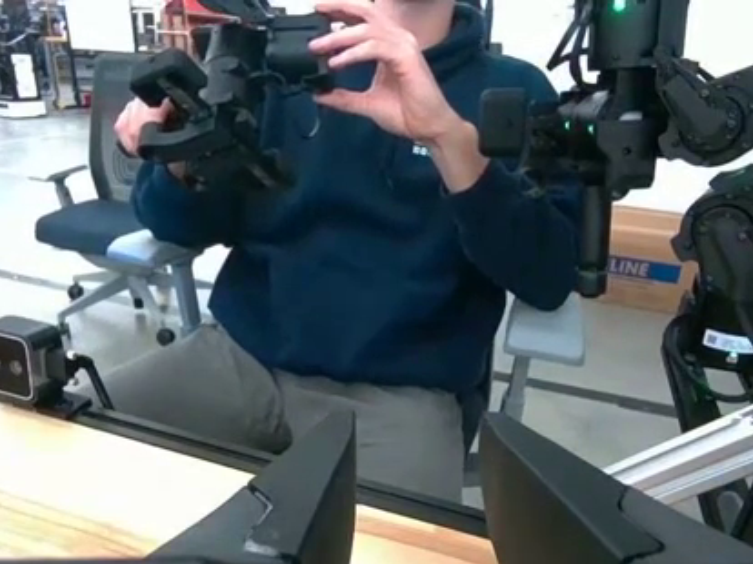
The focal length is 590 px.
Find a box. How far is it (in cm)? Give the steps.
Position in the image: (648, 279)
Opposite edges: (644, 307), (659, 212)
Apparent span = sqrt((659 - 644)^2 + (307 - 212)^2) = 96 px
Actual span: about 34.9 cm
Distance from the camera = focal length * actual span / apparent span = 590 * 34.9 / 96 = 214.5 cm
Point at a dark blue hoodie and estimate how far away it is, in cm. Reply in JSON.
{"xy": [373, 266], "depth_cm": 57.4}
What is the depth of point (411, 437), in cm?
57.1
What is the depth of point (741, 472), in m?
0.25
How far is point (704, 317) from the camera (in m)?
0.43
